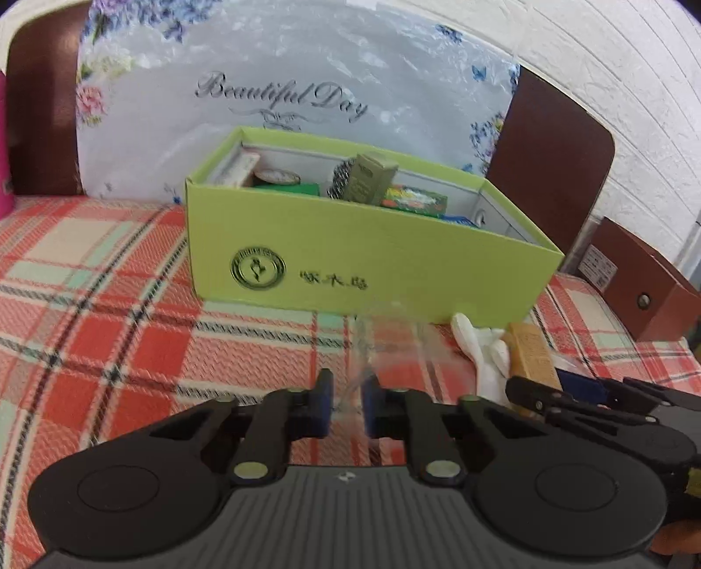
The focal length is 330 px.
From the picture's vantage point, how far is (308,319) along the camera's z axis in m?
0.23

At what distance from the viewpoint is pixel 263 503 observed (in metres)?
0.05

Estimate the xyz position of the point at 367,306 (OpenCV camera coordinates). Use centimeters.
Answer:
(1.5, 0.7, 23.4)

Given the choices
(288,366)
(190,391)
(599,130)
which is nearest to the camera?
(190,391)

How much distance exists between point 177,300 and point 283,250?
0.09 meters

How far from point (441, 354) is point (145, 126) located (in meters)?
0.36

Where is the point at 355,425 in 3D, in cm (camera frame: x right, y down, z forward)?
(0.5, 7.2, 17.2)

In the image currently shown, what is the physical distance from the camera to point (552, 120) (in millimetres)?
293

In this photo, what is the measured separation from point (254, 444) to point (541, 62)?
454 millimetres

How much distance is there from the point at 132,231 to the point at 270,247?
16.6 centimetres

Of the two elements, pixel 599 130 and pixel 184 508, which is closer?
pixel 184 508

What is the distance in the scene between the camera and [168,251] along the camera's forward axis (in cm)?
24.2

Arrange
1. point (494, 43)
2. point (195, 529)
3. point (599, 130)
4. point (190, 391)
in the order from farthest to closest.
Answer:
point (599, 130) > point (494, 43) > point (190, 391) > point (195, 529)

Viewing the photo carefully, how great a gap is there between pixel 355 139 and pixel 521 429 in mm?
301

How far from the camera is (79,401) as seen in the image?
0.13 metres

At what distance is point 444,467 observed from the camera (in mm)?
60

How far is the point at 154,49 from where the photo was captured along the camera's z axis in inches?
8.16

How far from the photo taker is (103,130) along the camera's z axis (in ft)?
0.81

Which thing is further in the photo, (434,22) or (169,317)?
(434,22)

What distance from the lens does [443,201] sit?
10.45 inches

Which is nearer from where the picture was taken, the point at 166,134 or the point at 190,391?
the point at 190,391

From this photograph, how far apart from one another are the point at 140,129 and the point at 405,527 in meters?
0.38

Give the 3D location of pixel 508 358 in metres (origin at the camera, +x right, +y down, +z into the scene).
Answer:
(0.123, 0.047, 0.222)
